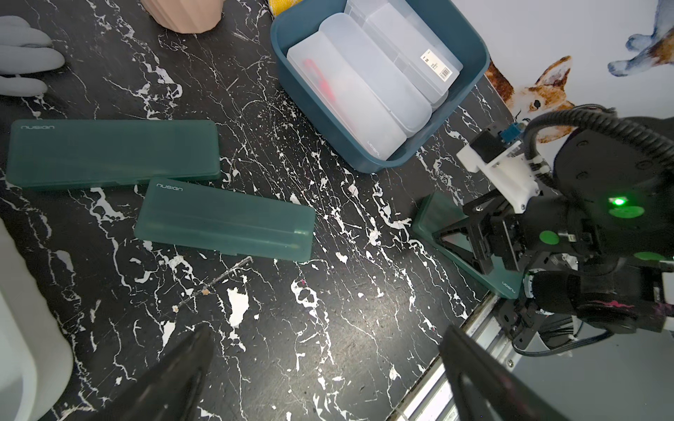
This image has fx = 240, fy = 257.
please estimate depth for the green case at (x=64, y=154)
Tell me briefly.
Roughly 24.9 cm.
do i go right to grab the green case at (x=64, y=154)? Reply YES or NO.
NO.
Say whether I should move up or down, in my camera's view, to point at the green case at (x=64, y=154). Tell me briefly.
Up.
